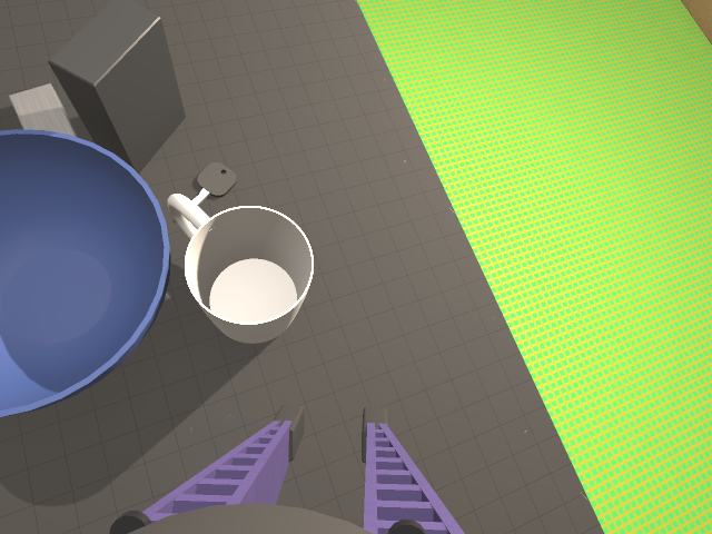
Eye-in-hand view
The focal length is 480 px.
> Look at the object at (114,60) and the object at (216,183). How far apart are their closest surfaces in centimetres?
4
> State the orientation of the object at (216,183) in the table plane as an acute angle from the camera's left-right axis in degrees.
56
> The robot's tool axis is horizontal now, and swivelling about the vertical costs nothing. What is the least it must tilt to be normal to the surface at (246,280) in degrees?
90
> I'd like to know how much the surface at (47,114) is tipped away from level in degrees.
0
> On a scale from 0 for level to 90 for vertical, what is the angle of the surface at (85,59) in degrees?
0
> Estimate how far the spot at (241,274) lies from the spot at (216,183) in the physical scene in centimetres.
7
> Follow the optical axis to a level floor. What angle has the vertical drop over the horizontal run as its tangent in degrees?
68
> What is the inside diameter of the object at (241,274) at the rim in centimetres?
7
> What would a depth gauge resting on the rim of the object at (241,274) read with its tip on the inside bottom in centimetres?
7
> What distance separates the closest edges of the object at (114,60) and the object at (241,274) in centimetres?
5
